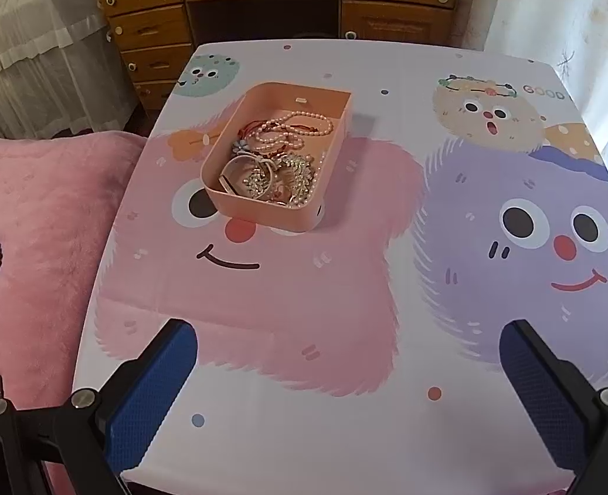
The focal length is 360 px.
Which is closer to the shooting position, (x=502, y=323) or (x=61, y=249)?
(x=502, y=323)

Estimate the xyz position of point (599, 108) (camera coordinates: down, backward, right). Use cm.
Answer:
(-20.6, -38.5, 45.0)

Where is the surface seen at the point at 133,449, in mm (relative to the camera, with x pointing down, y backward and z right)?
(52, -74, -45)

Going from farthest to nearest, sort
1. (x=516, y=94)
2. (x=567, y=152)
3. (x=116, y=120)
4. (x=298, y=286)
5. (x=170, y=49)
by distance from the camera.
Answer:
1. (x=116, y=120)
2. (x=170, y=49)
3. (x=516, y=94)
4. (x=567, y=152)
5. (x=298, y=286)

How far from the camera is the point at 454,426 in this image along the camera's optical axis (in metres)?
0.275

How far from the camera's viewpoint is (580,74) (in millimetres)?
411

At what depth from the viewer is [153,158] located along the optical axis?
1.478 ft

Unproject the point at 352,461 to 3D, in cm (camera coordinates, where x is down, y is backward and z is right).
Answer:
(18.7, -27.3, 3.5)

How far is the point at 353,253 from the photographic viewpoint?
36.3 cm

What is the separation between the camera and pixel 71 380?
1.623 ft

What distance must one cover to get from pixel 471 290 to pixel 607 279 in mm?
188

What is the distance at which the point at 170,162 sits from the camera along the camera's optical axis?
44.2 cm

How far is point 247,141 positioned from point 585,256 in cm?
44.2

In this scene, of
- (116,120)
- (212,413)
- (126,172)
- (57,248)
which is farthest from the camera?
(116,120)

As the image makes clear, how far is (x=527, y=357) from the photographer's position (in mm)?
88

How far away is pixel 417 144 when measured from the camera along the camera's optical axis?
422 millimetres

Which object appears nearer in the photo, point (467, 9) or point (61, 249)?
point (61, 249)

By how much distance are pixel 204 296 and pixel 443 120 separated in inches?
14.70

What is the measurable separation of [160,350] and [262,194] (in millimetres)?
304

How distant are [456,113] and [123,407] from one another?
0.503m

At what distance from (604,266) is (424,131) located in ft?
0.959

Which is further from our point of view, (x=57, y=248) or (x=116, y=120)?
(x=116, y=120)

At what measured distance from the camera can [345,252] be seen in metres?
0.364
